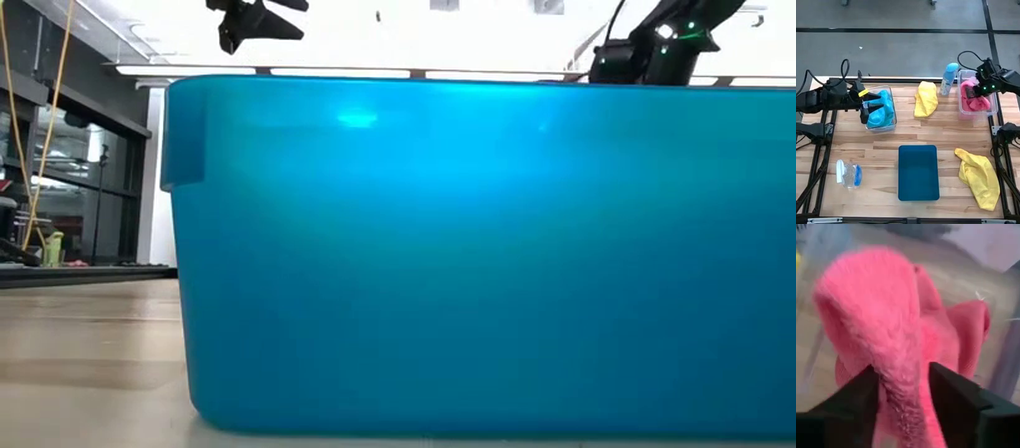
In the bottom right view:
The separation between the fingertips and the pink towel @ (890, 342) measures 2.4 cm.
